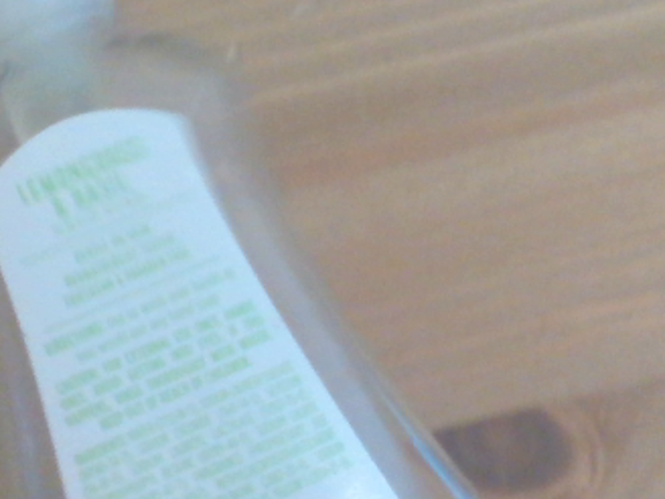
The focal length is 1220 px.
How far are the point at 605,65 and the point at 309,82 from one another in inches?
2.19

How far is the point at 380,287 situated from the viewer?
221 millimetres

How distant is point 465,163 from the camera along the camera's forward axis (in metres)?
0.228

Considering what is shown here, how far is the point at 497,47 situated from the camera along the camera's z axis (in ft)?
0.766

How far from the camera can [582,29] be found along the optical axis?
9.28 inches

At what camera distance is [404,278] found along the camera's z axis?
0.222 metres

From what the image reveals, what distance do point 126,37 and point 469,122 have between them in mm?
65

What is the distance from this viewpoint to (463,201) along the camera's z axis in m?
0.226

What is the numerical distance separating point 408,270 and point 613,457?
48 mm

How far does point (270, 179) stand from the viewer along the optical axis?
0.733ft

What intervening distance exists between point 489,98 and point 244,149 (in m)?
0.047

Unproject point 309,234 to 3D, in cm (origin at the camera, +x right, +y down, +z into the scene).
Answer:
(-0.4, -0.3, 22.2)

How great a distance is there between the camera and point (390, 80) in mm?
230

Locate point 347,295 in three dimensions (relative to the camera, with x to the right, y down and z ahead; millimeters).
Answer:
(3, 8, 221)
